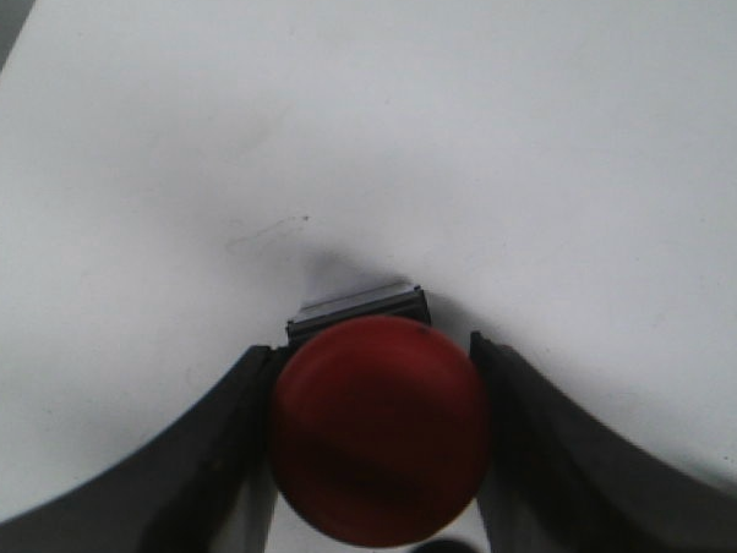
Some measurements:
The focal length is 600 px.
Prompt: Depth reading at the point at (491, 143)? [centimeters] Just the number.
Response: 17.3

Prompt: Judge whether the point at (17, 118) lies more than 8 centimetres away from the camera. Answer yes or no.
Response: Yes.

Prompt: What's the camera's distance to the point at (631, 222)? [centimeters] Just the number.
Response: 17.9

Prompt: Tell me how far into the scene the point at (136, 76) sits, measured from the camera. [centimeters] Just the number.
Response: 16.4

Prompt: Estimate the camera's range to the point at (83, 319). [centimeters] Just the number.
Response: 17.0

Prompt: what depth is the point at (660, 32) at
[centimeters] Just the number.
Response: 17.4

